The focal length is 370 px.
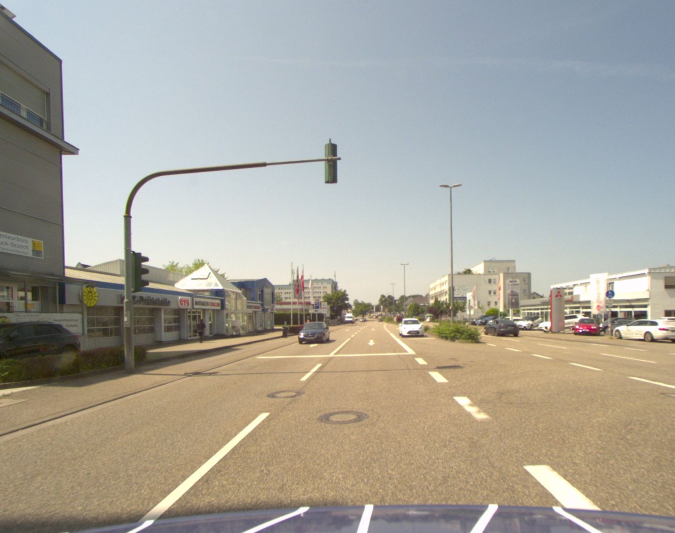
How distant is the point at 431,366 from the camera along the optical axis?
1118 centimetres

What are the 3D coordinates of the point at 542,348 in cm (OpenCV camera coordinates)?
(1051, 415, 1744)

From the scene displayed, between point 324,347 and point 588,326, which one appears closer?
point 324,347

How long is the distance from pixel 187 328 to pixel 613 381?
28.8 metres

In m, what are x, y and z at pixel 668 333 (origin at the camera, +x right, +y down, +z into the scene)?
(19.92, 3.94, 19.93)

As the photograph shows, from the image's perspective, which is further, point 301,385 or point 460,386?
point 301,385

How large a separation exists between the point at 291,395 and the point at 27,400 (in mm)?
5295

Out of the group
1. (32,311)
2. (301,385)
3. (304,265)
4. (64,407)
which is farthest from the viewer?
(304,265)

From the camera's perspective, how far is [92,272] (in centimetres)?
2785

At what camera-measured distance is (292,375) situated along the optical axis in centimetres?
1078

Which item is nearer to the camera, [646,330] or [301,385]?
[301,385]

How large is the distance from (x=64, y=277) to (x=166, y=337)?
9.93 metres

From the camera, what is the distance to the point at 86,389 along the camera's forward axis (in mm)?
8869

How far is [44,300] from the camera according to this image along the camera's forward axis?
17.9 meters

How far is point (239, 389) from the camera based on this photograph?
8.80 m

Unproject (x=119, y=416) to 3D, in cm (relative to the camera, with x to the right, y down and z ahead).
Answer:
(-391, 274, 667)

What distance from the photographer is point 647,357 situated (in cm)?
1378

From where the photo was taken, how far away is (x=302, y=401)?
23.8ft

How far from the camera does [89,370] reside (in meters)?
10.8

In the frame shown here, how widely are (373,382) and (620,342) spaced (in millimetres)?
20579

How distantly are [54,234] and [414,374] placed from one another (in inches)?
718

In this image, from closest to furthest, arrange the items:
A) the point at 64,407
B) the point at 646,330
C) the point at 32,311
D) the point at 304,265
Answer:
the point at 64,407 → the point at 32,311 → the point at 646,330 → the point at 304,265

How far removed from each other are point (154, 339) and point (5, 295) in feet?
34.9
